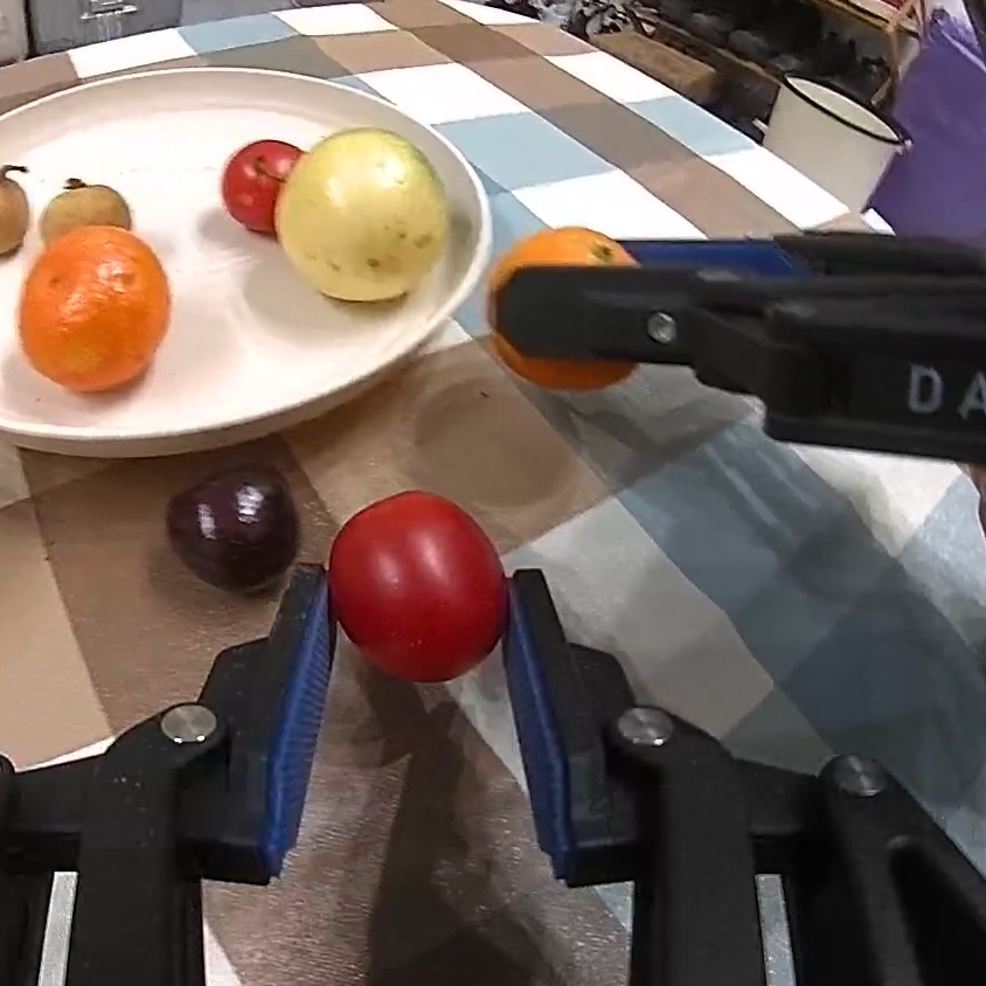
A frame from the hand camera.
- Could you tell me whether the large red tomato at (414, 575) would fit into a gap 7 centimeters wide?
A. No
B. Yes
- B
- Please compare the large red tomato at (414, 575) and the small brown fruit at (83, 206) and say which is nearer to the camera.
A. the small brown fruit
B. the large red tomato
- B
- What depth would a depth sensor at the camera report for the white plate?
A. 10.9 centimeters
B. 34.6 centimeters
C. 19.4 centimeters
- C
